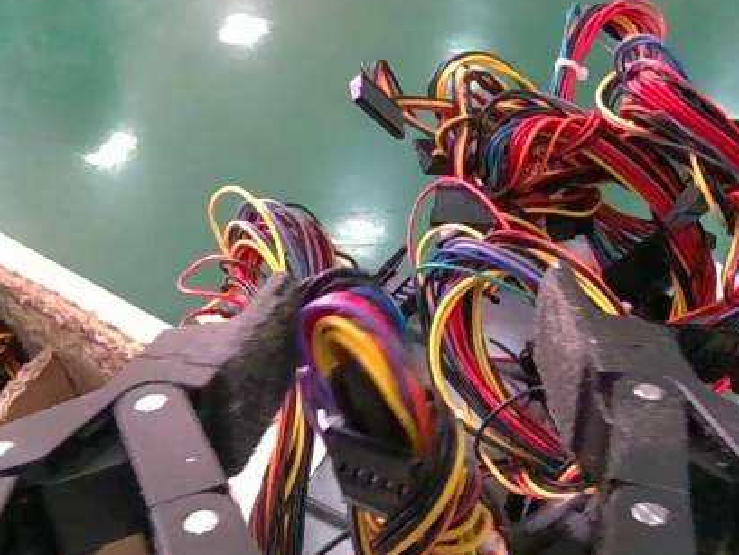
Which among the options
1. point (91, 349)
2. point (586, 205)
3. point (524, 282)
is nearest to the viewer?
point (524, 282)

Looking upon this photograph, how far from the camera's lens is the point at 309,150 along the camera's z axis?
2.022m

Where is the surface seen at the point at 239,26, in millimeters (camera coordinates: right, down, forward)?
(-409, -790, 2464)

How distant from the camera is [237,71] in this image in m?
2.281

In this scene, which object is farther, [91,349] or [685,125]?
[91,349]

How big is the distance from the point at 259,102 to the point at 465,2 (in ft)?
2.650

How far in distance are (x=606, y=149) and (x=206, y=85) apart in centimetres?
208.3

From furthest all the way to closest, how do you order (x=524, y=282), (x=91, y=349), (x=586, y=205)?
(x=91, y=349) → (x=586, y=205) → (x=524, y=282)

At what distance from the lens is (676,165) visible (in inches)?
11.36

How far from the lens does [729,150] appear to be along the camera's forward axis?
0.263 metres

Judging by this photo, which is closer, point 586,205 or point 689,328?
point 689,328

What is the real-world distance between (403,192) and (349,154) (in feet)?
0.660

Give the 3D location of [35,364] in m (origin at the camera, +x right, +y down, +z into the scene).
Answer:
(-0.175, 0.045, 0.412)

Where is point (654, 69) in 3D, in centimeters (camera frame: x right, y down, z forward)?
(9.9, -7.2, 27.3)

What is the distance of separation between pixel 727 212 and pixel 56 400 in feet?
1.090

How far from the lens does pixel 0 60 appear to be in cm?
239.9

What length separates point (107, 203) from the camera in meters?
1.918

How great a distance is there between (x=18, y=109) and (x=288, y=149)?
32.15 inches

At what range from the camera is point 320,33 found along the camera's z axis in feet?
7.916

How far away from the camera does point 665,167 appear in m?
0.295

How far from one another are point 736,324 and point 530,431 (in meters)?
0.089

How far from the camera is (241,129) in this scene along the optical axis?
2.092 meters

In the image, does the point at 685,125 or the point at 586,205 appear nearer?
the point at 685,125
